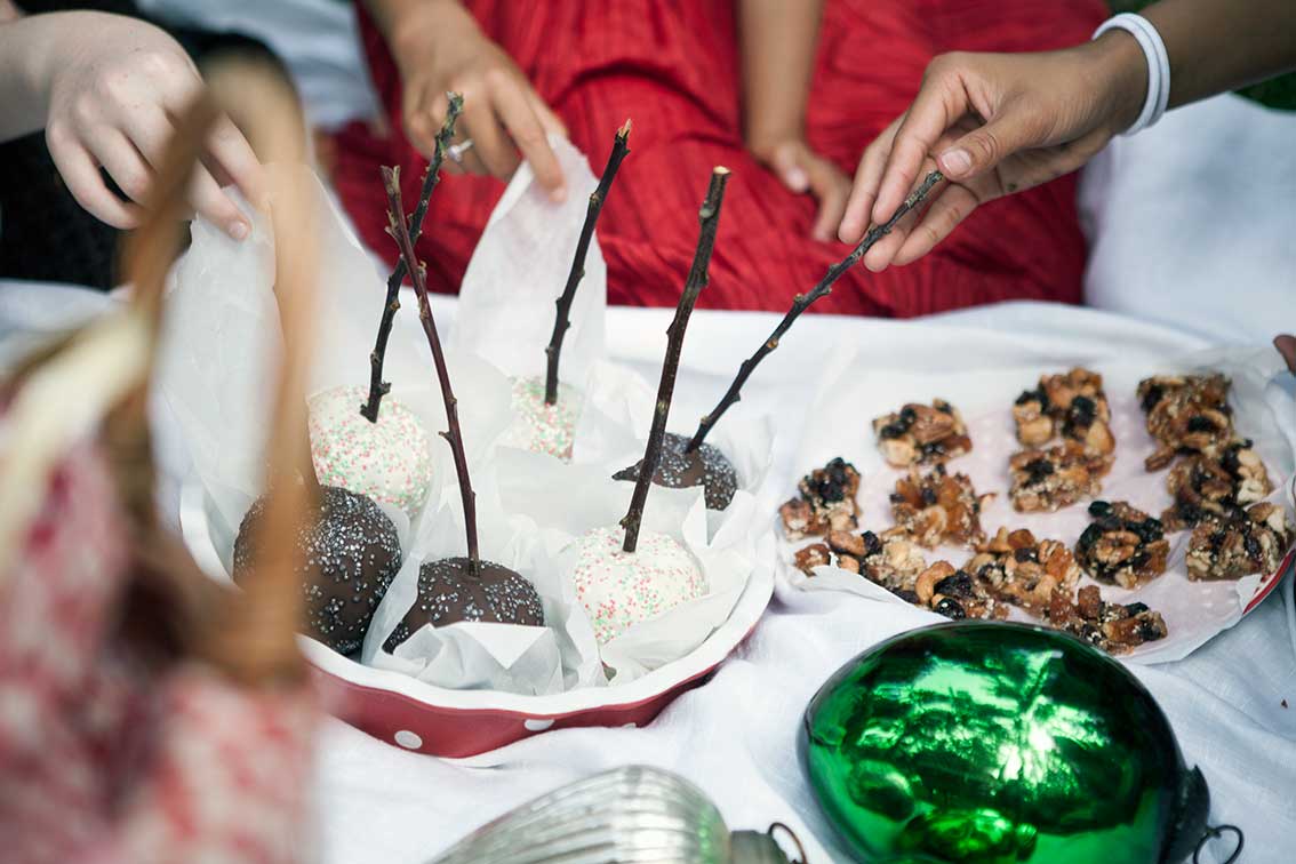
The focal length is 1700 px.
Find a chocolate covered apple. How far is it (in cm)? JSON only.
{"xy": [453, 574], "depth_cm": 68.1}
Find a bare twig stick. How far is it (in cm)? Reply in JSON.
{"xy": [441, 366], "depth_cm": 65.7}
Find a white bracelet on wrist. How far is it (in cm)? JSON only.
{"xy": [1152, 65], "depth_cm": 87.5}
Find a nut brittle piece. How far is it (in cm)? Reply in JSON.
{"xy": [1104, 621], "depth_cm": 79.1}
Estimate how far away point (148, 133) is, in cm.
71.7
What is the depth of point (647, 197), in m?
1.00
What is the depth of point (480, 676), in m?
0.67
